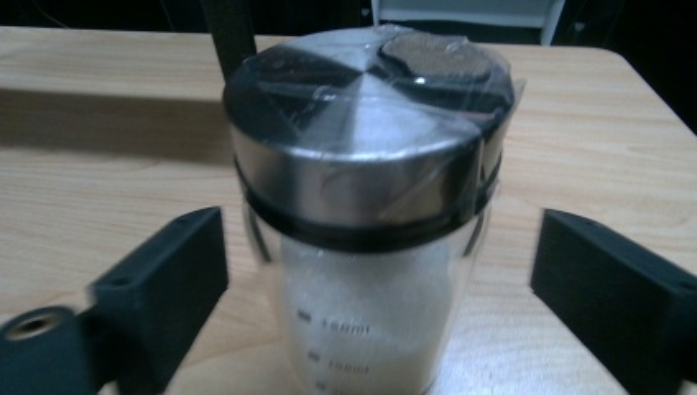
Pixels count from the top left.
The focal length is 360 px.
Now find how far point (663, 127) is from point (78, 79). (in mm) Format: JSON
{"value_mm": 614}
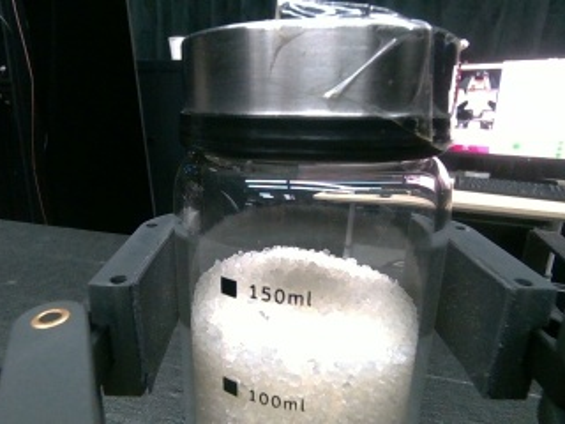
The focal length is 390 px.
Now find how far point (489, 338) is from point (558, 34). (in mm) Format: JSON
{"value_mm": 2131}
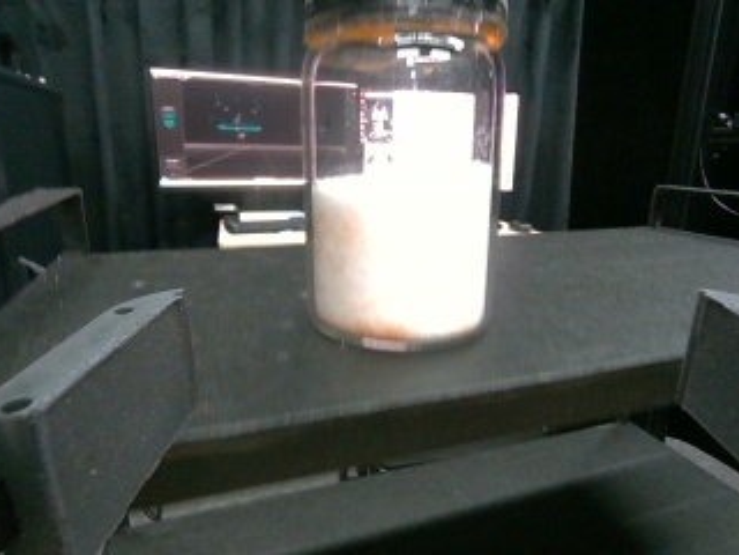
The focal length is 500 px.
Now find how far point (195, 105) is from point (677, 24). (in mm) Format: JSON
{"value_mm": 1472}
